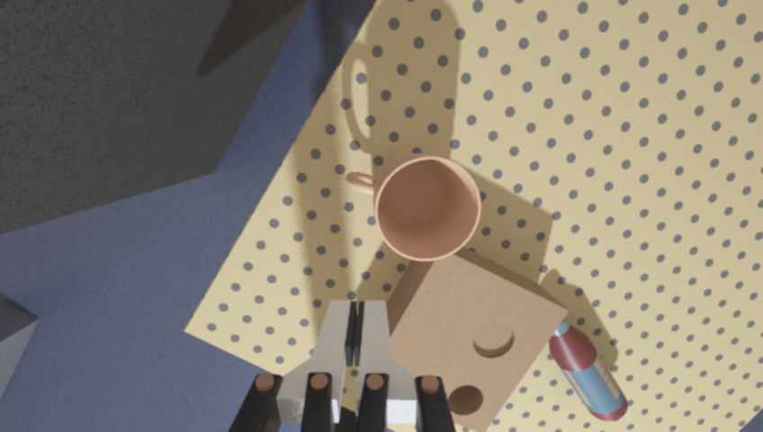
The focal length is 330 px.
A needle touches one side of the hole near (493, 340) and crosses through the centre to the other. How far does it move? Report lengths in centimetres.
4.7
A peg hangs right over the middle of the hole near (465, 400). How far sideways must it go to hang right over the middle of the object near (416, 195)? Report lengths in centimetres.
24.1
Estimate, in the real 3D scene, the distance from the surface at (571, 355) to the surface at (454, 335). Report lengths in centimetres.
16.1
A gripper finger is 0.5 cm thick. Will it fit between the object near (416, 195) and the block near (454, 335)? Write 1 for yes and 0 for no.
1
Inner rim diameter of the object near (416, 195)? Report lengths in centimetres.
8.8
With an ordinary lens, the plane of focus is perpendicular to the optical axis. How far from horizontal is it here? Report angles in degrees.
15
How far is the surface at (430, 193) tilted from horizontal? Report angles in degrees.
0
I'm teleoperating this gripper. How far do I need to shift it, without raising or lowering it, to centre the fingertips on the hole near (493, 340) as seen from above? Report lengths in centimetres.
21.4
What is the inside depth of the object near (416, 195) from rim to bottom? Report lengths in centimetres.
9.9
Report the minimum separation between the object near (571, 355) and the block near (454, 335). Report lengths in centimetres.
1.6
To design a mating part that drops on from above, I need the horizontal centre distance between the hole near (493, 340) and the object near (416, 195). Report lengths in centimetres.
17.8
